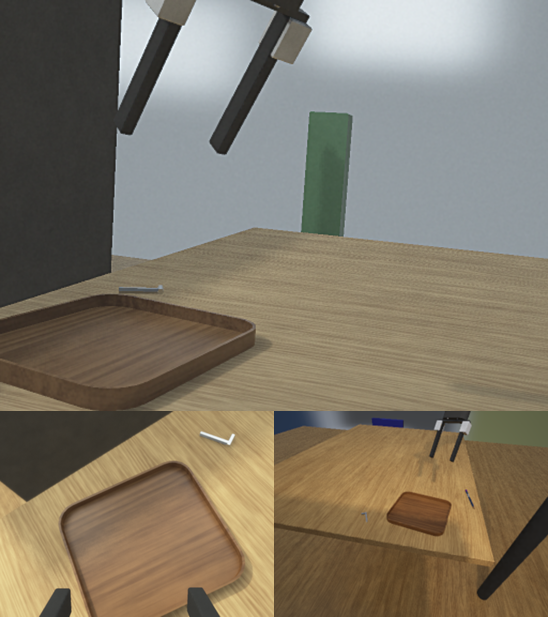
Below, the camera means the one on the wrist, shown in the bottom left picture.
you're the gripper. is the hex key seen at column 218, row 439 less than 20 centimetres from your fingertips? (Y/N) N
